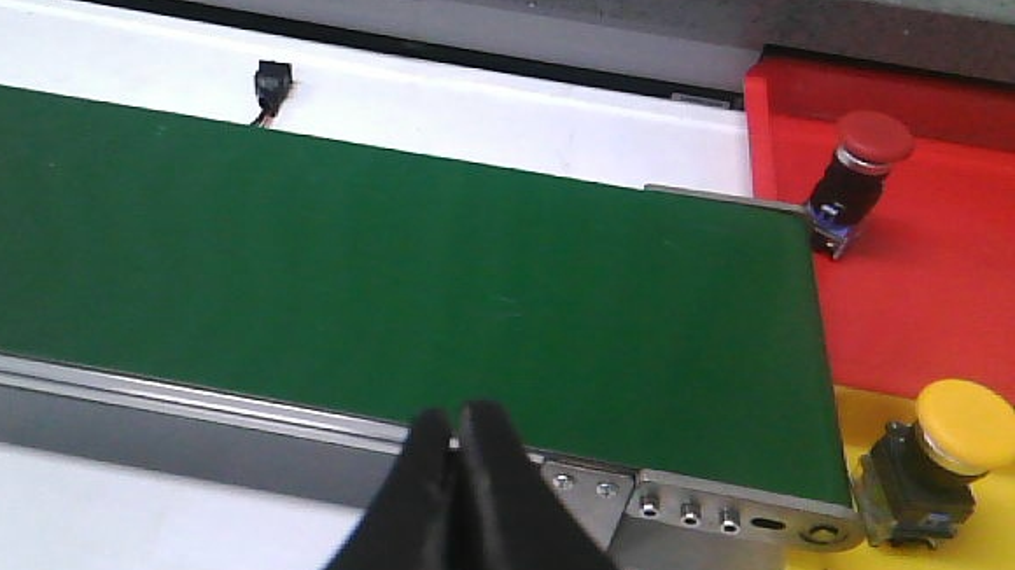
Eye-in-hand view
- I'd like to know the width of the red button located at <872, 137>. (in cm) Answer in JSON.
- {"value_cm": 3.5}
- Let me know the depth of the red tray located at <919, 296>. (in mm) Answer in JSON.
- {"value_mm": 465}
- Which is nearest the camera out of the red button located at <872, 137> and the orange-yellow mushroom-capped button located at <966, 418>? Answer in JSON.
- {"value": "orange-yellow mushroom-capped button"}
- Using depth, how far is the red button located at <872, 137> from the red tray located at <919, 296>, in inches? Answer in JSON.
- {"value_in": 3.8}
